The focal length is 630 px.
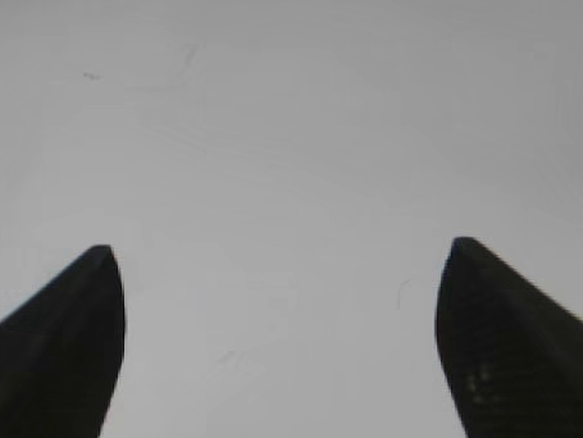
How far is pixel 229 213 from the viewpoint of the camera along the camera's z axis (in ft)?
1.221

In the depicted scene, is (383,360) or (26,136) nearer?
(383,360)

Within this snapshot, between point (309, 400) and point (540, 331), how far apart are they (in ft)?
0.789

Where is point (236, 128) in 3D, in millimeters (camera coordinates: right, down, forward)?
(-36, -59, 407)

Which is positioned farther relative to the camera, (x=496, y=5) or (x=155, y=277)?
(x=496, y=5)

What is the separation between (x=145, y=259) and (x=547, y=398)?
0.295m

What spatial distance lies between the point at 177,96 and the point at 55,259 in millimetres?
135

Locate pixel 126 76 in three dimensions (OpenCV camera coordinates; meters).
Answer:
(-0.114, -0.099, 0.429)

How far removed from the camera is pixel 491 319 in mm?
100

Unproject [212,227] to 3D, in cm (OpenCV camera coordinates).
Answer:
(-4.6, 0.5, 36.7)

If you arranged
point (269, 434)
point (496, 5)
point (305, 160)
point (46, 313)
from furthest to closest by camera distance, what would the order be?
point (496, 5) → point (305, 160) → point (269, 434) → point (46, 313)

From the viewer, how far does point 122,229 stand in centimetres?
36.5

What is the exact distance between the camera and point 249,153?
0.397 metres

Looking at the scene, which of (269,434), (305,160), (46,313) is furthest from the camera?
(305,160)

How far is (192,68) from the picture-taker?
17.11 inches

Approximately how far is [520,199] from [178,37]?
0.261 m

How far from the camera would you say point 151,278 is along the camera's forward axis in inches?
13.75

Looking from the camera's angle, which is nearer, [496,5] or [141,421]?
[141,421]

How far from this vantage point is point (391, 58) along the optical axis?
0.444 metres

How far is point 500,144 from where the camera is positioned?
40.4cm

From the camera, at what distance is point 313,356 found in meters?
0.328

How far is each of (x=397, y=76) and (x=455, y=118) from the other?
52 mm

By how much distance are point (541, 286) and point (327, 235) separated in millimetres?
121
